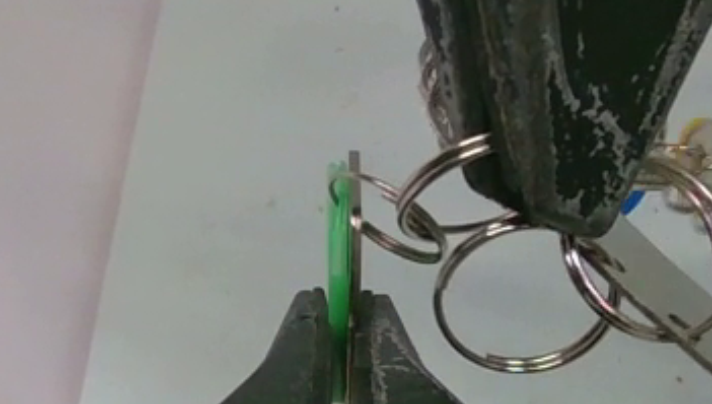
How far is pixel [55, 214] from pixel [353, 70]? I need it in cm. Leave out the unit.
29.5
Please compare pixel [55, 214] and pixel [353, 70] and say which is nearer to the camera.
pixel [353, 70]
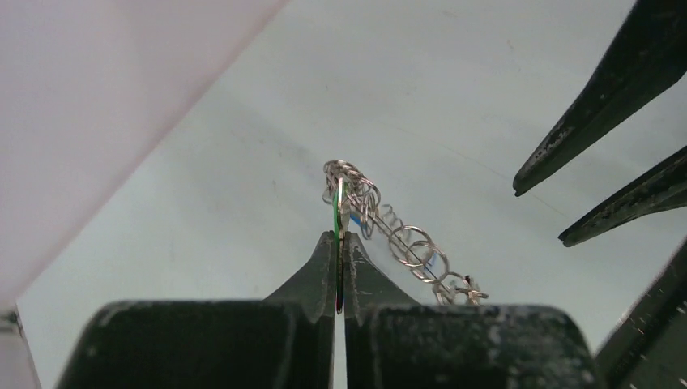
How far is pixel [425, 83] from pixel [655, 47]? I need it in cm. Leave out the unit.
42.3
Please compare pixel [510, 236] and pixel [358, 59] and say which is nearer to the camera.
pixel [510, 236]
